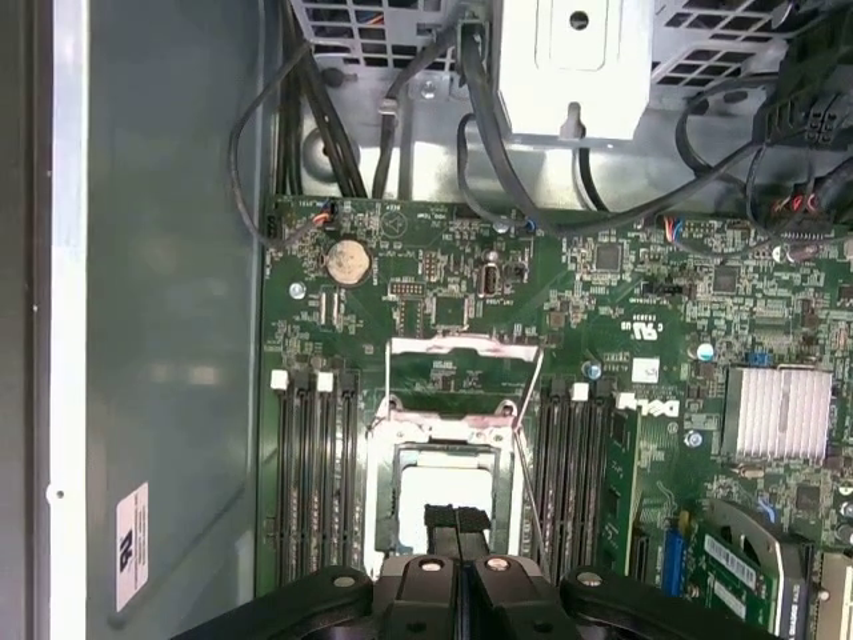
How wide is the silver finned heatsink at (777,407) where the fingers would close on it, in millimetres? Around 49 mm, I'd say.
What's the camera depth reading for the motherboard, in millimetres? About 255 mm from the camera.
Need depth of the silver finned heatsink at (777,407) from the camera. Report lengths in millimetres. Approximately 249 mm.
